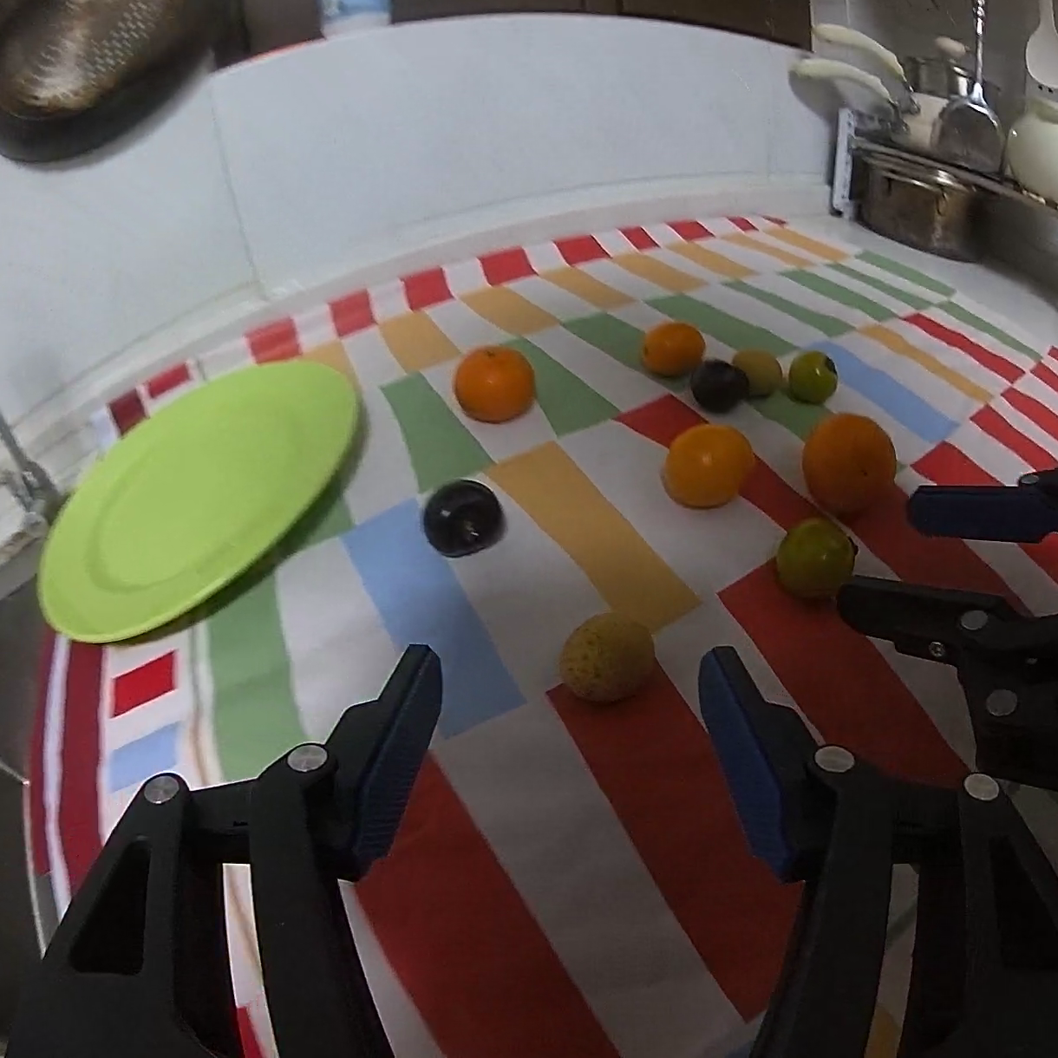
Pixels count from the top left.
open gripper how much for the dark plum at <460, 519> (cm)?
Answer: 3.1cm
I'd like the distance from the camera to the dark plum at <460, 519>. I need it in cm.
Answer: 18.9cm
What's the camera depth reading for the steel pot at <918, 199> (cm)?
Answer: 46.2cm
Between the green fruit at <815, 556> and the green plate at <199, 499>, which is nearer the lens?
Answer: the green fruit
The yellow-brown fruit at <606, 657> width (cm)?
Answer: 2.8cm
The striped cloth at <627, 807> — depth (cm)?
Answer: 13.1cm
